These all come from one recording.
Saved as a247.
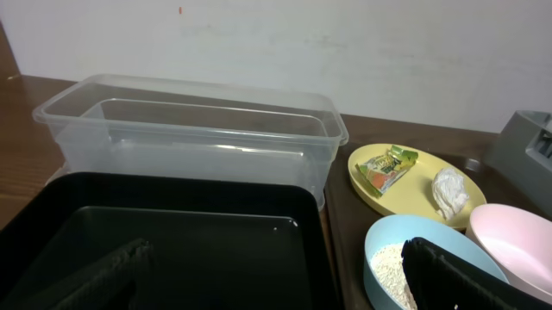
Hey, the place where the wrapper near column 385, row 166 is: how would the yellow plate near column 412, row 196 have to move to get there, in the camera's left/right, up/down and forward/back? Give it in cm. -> Left: 2.3 cm, up: 4.0 cm, forward: 3.7 cm
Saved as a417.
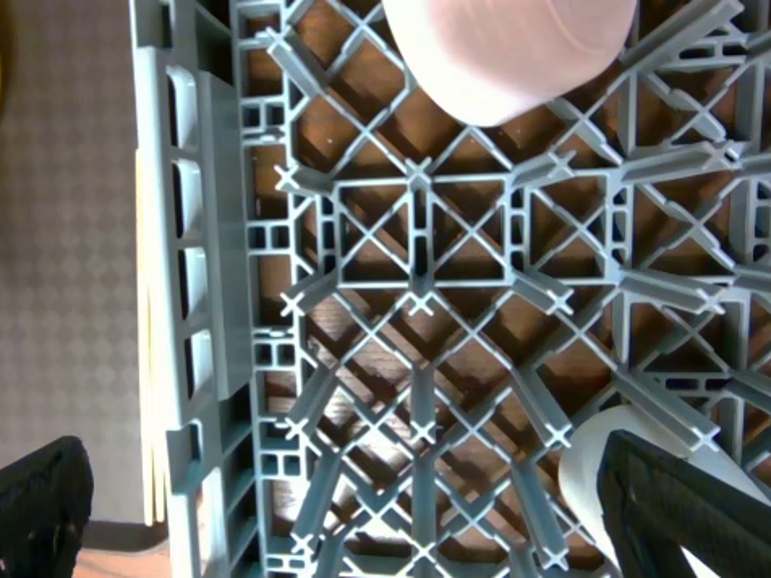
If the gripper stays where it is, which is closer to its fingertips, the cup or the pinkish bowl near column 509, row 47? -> The pinkish bowl
